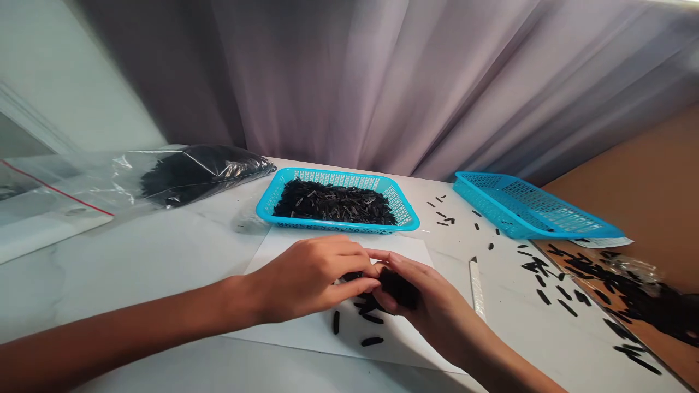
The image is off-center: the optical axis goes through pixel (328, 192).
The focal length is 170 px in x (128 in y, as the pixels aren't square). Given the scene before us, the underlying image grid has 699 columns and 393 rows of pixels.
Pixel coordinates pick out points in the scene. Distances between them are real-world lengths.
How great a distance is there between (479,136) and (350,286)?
52.6 centimetres

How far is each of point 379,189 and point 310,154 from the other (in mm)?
287

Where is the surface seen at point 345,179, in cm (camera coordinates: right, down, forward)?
(4.3, -4.4, 42.8)

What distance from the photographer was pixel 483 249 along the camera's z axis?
13.21 inches

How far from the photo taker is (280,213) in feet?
1.020

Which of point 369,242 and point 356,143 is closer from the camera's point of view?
point 369,242

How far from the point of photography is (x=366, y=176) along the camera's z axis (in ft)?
1.410

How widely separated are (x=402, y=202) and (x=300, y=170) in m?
0.249

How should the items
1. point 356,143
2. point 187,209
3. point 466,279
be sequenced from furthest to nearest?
point 356,143, point 187,209, point 466,279

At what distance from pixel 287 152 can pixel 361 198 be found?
1.229 feet

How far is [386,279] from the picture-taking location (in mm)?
198

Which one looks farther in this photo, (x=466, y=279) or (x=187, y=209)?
(x=187, y=209)

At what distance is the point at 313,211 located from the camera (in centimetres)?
30.7

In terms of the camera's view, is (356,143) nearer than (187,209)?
No

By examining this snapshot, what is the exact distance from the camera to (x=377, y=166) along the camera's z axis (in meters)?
0.595

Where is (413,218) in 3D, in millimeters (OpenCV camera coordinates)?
(153, 61, 310)

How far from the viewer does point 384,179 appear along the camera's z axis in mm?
426

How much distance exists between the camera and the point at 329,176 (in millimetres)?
422

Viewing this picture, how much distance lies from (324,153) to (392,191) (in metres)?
0.279

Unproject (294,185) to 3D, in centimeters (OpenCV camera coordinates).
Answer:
(-7.9, -2.3, 39.8)

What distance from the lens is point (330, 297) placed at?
150mm

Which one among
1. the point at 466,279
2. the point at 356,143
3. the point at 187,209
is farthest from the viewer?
the point at 356,143

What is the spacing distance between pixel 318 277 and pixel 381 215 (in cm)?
23.8
